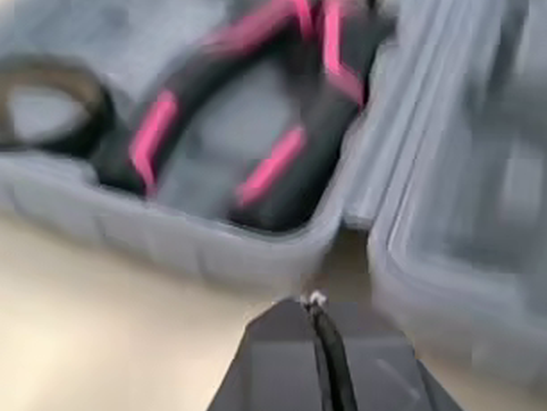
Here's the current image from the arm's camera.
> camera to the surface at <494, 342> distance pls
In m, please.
Roughly 0.14 m.
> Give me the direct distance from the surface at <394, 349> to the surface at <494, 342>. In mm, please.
Roughly 74 mm.
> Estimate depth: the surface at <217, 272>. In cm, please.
Roughly 15 cm.
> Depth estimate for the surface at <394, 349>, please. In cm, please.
Roughly 8 cm.
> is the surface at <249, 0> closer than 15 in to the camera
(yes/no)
Yes.
